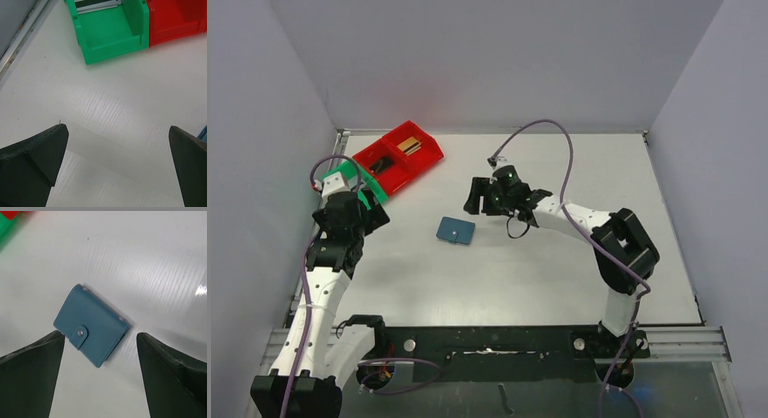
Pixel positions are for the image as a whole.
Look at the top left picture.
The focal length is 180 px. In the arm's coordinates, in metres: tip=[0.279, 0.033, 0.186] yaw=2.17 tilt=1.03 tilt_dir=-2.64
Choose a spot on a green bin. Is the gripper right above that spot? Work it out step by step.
Green bin: pixel (112, 31)
Going straight down, the gripper lands at: (107, 130)
Error right in the image ≈ 0.007 m
Error up in the image ≈ 0.194 m
Image right, in the arm's axes = (cos(yaw), sin(yaw)) = (cos(2.17), sin(2.17)) = (-0.564, 0.826)
Image up, in the arm's axes = (-sin(yaw), cos(yaw)) = (-0.826, -0.564)
Move = error right · image right + error up · image up = 0.007 · (-0.564, 0.826) + 0.194 · (-0.826, -0.564) = (-0.164, -0.104) m
Target = tip + move = (0.279, 0.033) + (-0.164, -0.104) = (0.115, -0.071) m
Length of the move = √((-0.164)² + (-0.104)²) = 0.194 m
Lined up (within 0.02 m)? 0.194 ≥ 0.02, so no
